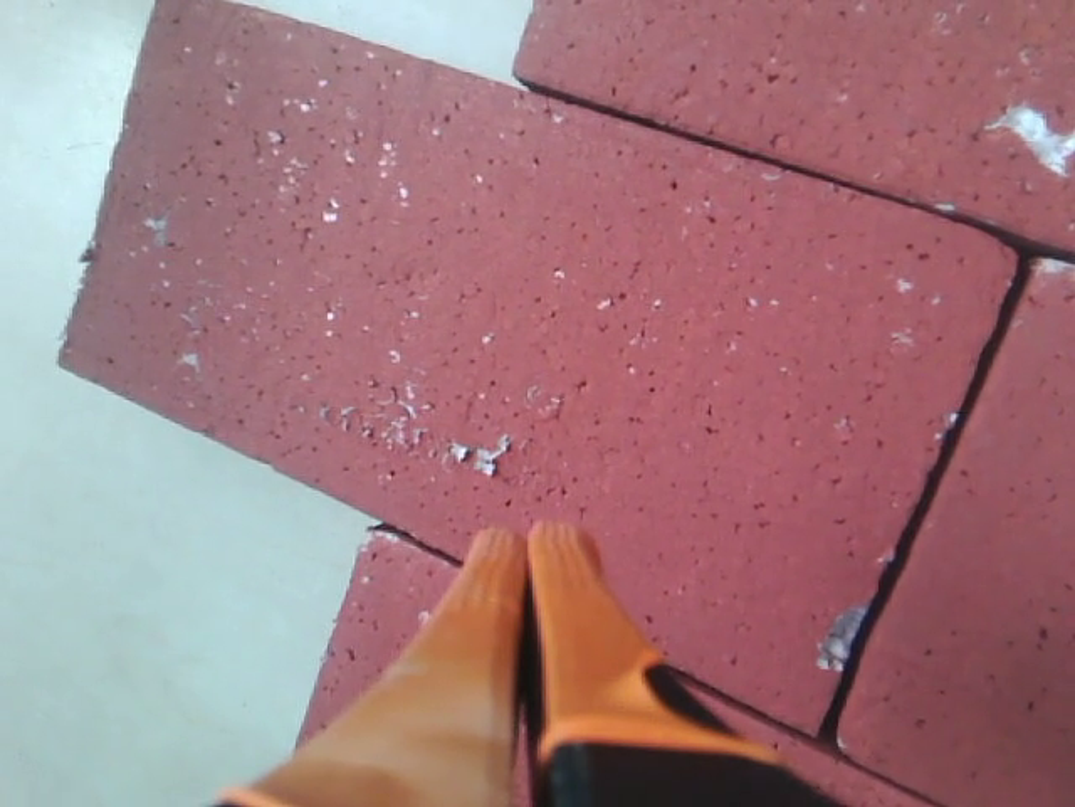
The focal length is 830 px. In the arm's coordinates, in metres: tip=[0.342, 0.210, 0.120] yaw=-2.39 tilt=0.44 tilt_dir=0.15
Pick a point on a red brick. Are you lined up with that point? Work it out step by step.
Red brick: pixel (961, 706)
Going straight down, the gripper lands at: (656, 466)
Error right in the image ≈ 0.068 m
Error up in the image ≈ -0.046 m
Image right, in the arm's axes = (cos(yaw), sin(yaw)) = (cos(-2.39), sin(-2.39)) = (-0.731, -0.683)
Image up, in the arm's axes = (-sin(yaw), cos(yaw)) = (0.683, -0.731)
Move = error right * image right + error up * image up = 0.068 * (-0.731, -0.683) + (-0.046) * (0.683, -0.731) = (-0.081, -0.013) m
Target = tip + move = (0.342, 0.210) + (-0.081, -0.013) = (0.261, 0.197) m
Length of the move = sqrt((-0.081)^2 + (-0.013)^2) = 0.082 m
Lined up (within 0.02 m)? 0.082 >= 0.02, so no
